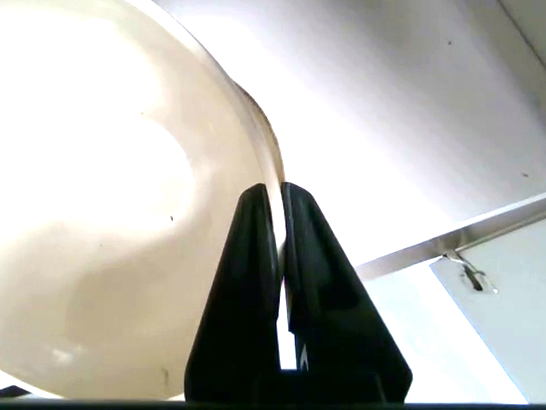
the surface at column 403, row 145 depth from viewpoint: 19.2cm
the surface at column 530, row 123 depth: 18.7cm
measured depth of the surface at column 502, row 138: 18.8cm
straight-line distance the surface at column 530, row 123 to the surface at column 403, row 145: 6.0cm
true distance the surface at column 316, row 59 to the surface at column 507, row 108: 9.6cm
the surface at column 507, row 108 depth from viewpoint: 18.9cm
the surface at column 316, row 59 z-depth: 19.7cm
